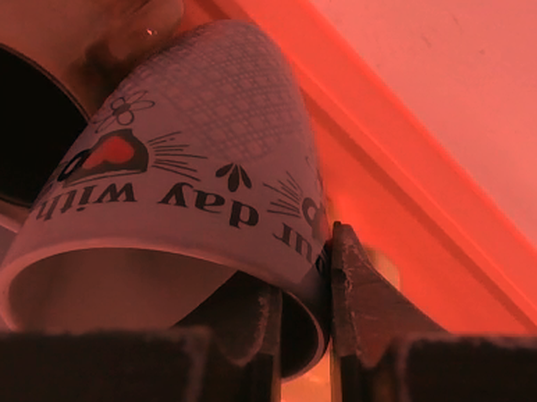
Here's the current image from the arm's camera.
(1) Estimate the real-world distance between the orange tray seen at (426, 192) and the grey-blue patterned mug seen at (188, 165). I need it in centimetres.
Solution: 14.7 centimetres
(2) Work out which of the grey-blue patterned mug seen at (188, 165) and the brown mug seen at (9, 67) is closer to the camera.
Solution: the grey-blue patterned mug
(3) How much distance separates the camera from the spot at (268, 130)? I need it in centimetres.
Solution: 12.6 centimetres
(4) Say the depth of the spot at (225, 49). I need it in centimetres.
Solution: 14.6 centimetres
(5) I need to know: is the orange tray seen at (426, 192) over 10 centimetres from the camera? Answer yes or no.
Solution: yes
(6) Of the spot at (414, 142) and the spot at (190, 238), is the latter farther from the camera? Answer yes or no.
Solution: no
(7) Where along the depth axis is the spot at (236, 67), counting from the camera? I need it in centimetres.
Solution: 14.0 centimetres
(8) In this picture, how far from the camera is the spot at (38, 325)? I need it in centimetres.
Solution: 13.6 centimetres
